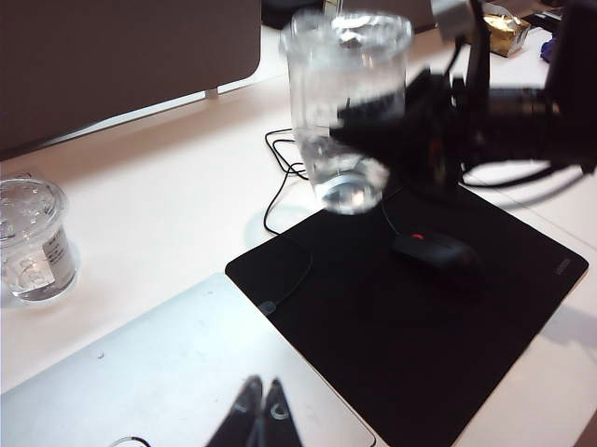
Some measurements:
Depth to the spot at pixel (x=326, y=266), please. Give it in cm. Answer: I'd say 49.7 cm.
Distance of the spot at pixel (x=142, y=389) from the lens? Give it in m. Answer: That's 0.364 m.
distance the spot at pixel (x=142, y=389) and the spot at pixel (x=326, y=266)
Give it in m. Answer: My estimate is 0.230 m.
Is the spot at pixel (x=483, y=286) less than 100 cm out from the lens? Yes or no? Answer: Yes
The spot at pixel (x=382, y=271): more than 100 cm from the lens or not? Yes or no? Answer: No
